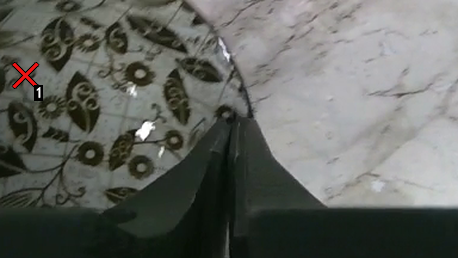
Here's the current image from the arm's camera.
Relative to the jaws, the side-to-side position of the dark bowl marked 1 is 3 in to the left.
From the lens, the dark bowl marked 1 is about 6 in away.
